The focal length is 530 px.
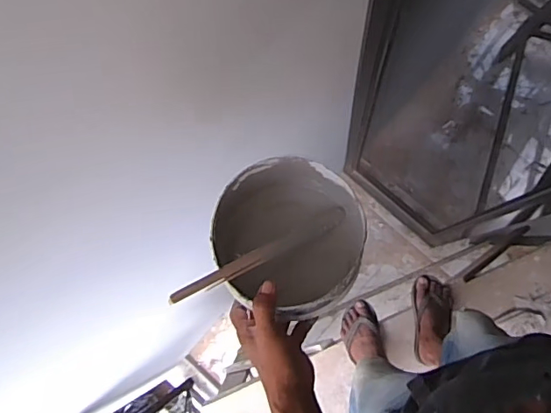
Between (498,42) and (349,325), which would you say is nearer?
(349,325)

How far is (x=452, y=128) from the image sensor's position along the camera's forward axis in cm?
244.5

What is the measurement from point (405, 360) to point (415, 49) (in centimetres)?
141.8

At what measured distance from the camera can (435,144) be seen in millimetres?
2457

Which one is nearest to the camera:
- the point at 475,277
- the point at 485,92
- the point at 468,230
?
the point at 475,277

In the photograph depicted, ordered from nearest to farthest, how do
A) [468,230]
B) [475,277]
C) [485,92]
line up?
[475,277] < [468,230] < [485,92]

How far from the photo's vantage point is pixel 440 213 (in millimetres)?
2471

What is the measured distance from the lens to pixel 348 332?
4.698 feet

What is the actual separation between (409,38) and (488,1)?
1.198 feet

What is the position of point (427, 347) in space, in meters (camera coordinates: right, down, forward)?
(0.390, 0.364, 1.352)

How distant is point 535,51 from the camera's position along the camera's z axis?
2.361m

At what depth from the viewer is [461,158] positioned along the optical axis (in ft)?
8.066

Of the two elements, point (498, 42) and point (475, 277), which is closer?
point (475, 277)

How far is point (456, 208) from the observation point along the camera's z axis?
244.0 cm

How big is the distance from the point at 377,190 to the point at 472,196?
1.475 feet

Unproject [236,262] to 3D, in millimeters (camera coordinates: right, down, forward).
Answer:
(-42, 62, 576)

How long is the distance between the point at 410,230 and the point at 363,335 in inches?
43.38

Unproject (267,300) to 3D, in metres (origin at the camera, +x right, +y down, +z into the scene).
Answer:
(-0.008, 0.098, 0.547)

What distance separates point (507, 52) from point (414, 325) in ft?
5.137

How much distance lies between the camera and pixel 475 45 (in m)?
2.398

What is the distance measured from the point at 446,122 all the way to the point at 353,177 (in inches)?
20.33

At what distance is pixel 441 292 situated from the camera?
4.553ft

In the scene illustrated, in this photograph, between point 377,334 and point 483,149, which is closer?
point 377,334
